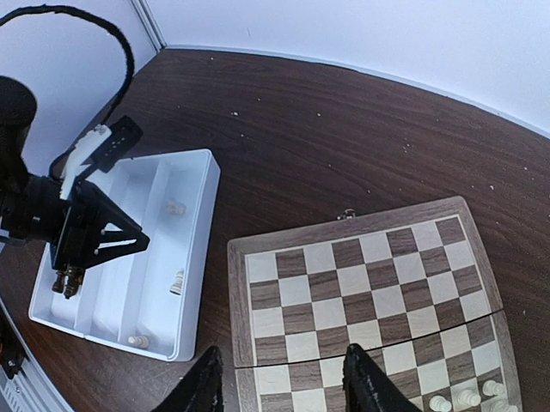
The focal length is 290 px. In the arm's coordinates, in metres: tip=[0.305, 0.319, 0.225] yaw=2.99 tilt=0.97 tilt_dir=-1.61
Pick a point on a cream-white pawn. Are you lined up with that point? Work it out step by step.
Cream-white pawn: at (467, 398)
Spot straight below the gripper: (316, 361)
Gap right in the image ≈ 0.148 m
Gap up in the image ≈ -0.061 m
Image right, in the arm's axes = (cos(yaw), sin(yaw)) = (cos(2.99), sin(2.99)) = (-0.989, 0.151)
Image up, in the arm's axes = (-sin(yaw), cos(yaw)) = (-0.151, -0.989)
Move = gap right · image right + gap up · image up = 0.148 · (-0.989, 0.151) + (-0.061) · (-0.151, -0.989) = (-0.137, 0.083) m
New position = tip + move = (0.305, 0.319) + (-0.137, 0.083) = (0.168, 0.402) m
Distance to move = √((-0.137)² + 0.083²) = 0.160 m
Lined up (within 0.02 m)? 0.160 ≥ 0.02, so no
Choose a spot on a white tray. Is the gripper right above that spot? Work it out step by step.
White tray: at (125, 299)
Spot straight below the gripper: (316, 361)
Gap right in the image ≈ -0.220 m
Gap up in the image ≈ 0.060 m
Image right, in the arm's axes = (cos(yaw), sin(yaw)) = (cos(2.99), sin(2.99)) = (-0.989, 0.151)
Image up, in the arm's axes = (-sin(yaw), cos(yaw)) = (-0.151, -0.989)
Move = gap right · image right + gap up · image up = -0.220 · (-0.989, 0.151) + 0.060 · (-0.151, -0.989) = (0.209, -0.093) m
New position = tip + move = (0.305, 0.319) + (0.209, -0.093) = (0.514, 0.226) m
Distance to move = √(0.209² + (-0.093)²) = 0.229 m
Lined up (within 0.02 m)? 0.229 ≥ 0.02, so no
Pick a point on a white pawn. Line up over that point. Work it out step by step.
White pawn: at (493, 388)
Spot straight below the gripper: (316, 361)
Gap right in the image ≈ 0.178 m
Gap up in the image ≈ -0.058 m
Image right, in the arm's axes = (cos(yaw), sin(yaw)) = (cos(2.99), sin(2.99)) = (-0.989, 0.151)
Image up, in the arm's axes = (-sin(yaw), cos(yaw)) = (-0.151, -0.989)
Move = gap right · image right + gap up · image up = 0.178 · (-0.989, 0.151) + (-0.058) · (-0.151, -0.989) = (-0.167, 0.084) m
New position = tip + move = (0.305, 0.319) + (-0.167, 0.084) = (0.138, 0.403) m
Distance to move = √((-0.167)² + 0.084²) = 0.187 m
Already lined up (within 0.02 m)? 0.187 ≥ 0.02, so no
